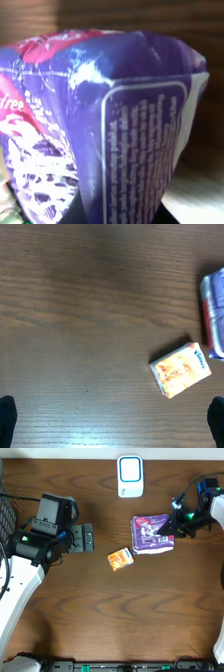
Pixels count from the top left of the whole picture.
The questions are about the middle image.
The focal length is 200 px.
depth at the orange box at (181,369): 0.284 m
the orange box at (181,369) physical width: 0.076 m
